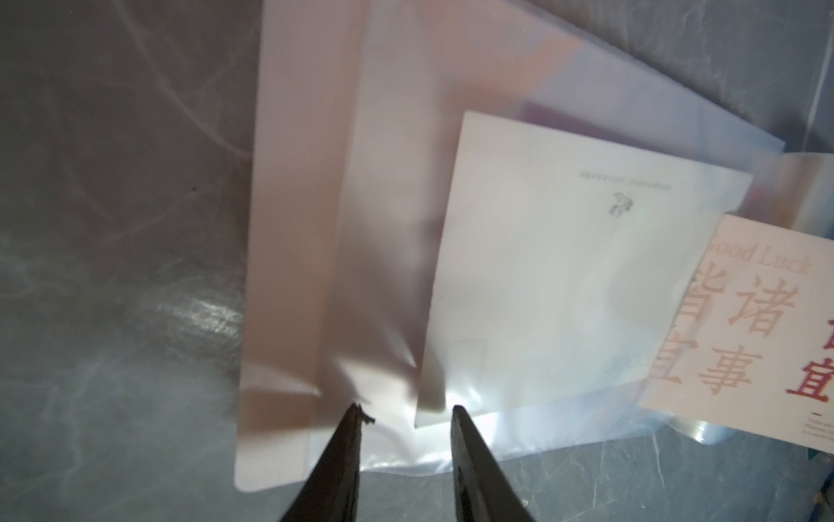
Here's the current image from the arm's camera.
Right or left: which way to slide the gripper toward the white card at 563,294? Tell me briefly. Right, no doubt.
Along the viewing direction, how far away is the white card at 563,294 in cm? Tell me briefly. The depth is 11.0 cm.
